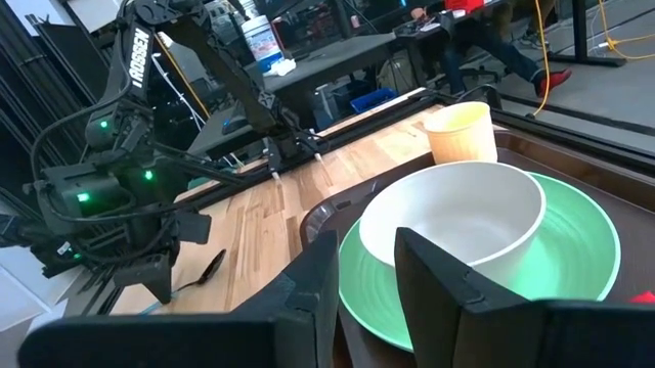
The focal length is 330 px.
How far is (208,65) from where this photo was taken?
0.610 meters

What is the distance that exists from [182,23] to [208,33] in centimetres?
4.4

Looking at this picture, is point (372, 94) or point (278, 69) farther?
point (372, 94)

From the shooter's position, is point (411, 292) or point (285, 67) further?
point (285, 67)

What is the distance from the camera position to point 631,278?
0.852 feet

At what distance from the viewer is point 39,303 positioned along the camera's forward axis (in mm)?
2688

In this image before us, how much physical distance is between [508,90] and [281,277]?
11.387 feet

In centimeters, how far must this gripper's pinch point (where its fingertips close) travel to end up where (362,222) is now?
22.6

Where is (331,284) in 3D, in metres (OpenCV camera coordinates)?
(0.000, 0.024, 0.078)

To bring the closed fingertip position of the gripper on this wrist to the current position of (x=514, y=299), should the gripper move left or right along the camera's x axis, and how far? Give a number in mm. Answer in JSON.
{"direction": "right", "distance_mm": 22}

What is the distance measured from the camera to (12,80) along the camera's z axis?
7.152ft

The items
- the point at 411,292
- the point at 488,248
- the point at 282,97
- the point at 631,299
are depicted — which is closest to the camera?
the point at 411,292

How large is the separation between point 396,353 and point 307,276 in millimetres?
249

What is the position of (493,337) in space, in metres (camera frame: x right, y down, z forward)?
(0.024, 0.023, 0.050)

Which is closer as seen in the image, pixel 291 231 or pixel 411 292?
pixel 411 292

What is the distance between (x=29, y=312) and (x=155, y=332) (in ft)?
12.359

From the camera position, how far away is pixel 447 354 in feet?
0.215

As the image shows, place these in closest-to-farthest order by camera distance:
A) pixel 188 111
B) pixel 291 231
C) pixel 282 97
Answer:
pixel 291 231
pixel 282 97
pixel 188 111

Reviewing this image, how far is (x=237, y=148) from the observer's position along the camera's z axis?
1.052 metres

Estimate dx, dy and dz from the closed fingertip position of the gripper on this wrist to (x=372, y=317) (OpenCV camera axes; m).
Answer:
(0.023, 0.095, 0.174)

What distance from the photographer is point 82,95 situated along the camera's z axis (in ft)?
7.646

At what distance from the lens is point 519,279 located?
28.8cm

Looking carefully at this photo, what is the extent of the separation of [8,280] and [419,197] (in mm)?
3541

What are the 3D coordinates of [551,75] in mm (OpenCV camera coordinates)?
(1812, -915, 2725)

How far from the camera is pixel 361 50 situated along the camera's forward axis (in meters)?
1.058

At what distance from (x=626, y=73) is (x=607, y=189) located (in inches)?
116.94

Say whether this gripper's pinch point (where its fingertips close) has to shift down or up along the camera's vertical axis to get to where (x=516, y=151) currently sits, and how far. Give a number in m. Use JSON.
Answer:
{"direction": "up", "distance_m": 0.067}
